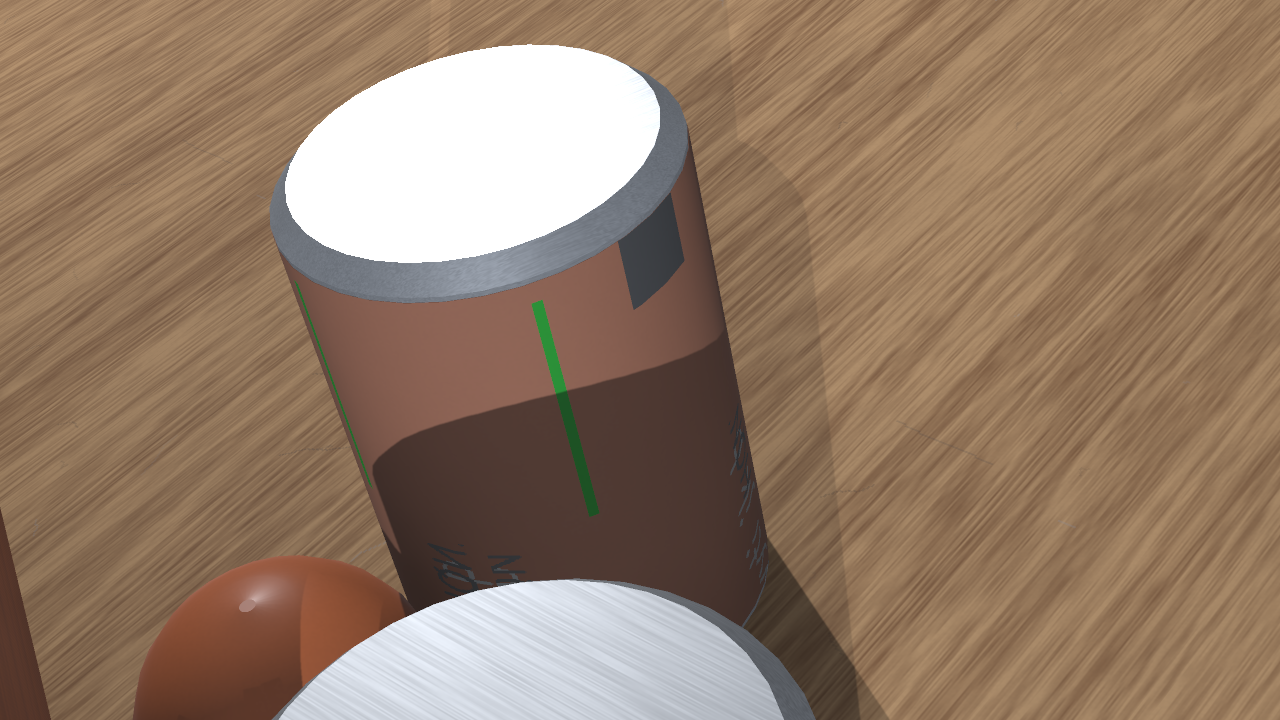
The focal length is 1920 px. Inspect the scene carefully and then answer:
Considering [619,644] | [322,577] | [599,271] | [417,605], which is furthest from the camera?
[417,605]

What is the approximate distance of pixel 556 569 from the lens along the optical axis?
1.124 ft

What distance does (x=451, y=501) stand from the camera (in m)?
0.34

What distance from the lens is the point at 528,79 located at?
0.34 metres

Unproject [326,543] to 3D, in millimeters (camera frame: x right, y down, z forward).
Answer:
(-69, 41, 423)

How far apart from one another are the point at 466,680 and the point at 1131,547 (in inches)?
7.39

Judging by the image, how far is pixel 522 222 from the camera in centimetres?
30.9

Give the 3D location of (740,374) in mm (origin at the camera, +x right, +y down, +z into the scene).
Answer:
(23, 3, 442)

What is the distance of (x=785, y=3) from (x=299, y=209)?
0.915 feet

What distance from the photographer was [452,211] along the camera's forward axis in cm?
31.5

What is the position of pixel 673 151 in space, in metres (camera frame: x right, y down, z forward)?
(0.006, -0.035, 0.322)

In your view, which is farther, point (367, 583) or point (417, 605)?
point (417, 605)

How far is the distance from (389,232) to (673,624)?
0.10 metres

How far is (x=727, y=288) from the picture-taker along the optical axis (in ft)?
1.54

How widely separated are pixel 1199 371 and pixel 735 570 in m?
0.12

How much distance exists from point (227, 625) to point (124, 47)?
348mm

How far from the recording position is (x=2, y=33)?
0.65m

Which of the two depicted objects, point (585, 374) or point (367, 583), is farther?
point (367, 583)

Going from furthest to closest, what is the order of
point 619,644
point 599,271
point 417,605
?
point 417,605 → point 599,271 → point 619,644

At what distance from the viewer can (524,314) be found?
1.008 feet

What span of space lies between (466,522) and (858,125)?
0.22 m

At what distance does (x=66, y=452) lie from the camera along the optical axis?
46.5cm

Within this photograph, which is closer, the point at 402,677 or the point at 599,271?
the point at 402,677
